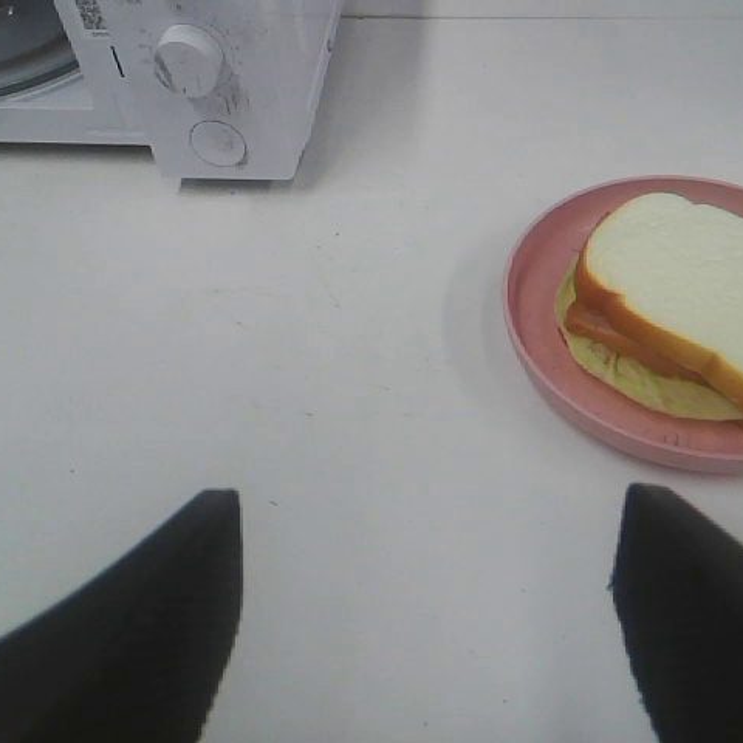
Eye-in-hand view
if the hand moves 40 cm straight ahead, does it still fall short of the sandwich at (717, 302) No.
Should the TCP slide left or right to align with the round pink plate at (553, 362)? Right.
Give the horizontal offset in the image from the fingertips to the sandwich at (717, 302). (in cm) 15.0 cm right.
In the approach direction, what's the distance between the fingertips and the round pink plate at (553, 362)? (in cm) 28.9 cm.
